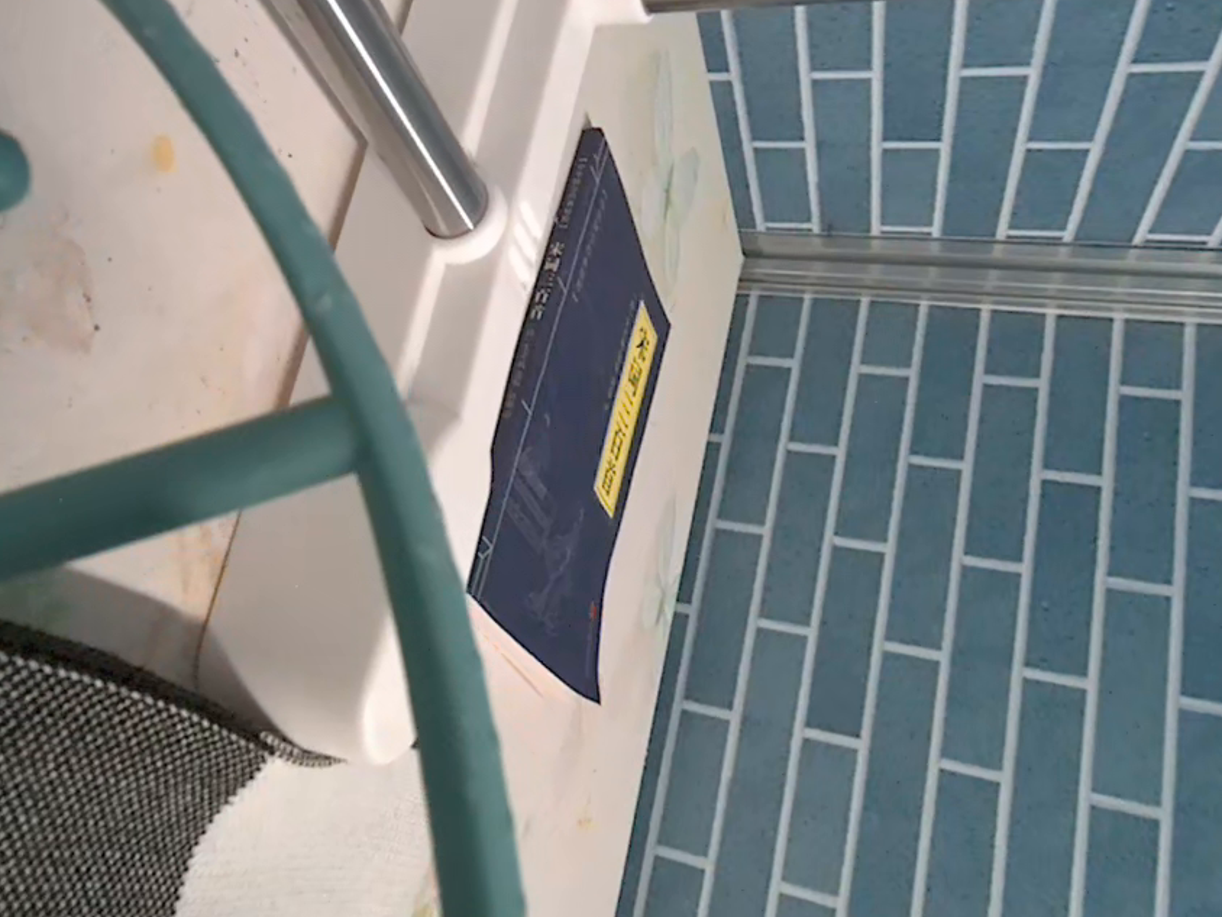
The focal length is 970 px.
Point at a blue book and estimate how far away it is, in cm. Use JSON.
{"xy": [588, 341], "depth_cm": 39.4}
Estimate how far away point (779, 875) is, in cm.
62.0
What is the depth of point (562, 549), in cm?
38.9
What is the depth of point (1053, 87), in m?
0.55
